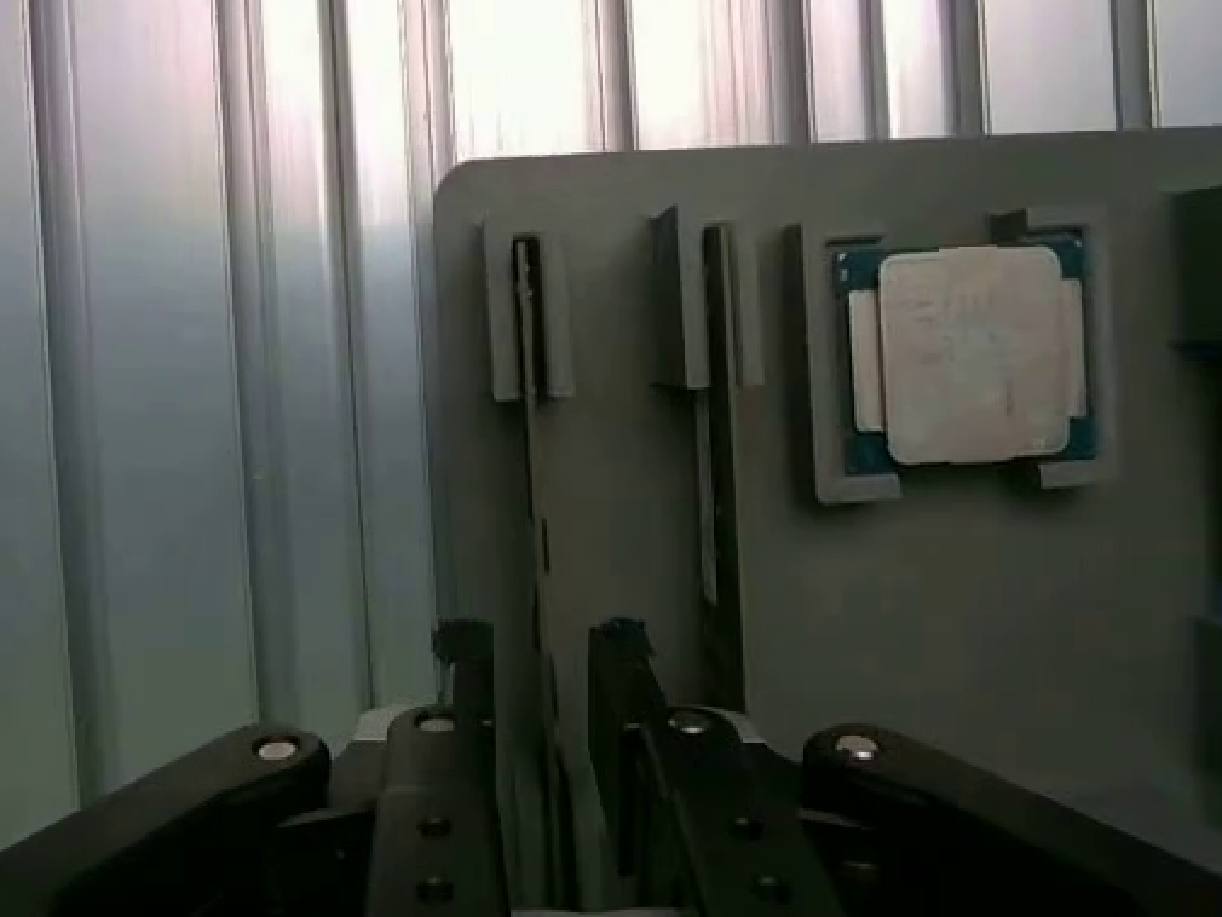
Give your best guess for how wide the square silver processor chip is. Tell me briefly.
40mm, roughly.
